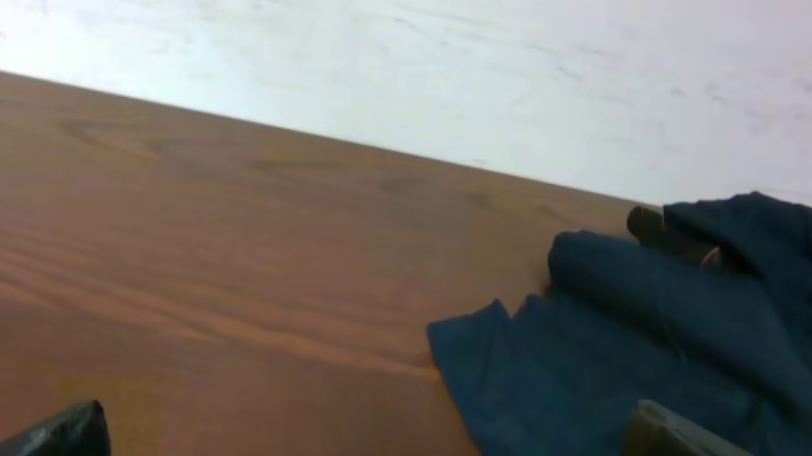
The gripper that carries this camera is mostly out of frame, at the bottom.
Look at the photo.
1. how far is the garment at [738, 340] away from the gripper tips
Approx. 0.314 m
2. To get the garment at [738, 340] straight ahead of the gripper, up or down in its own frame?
Down
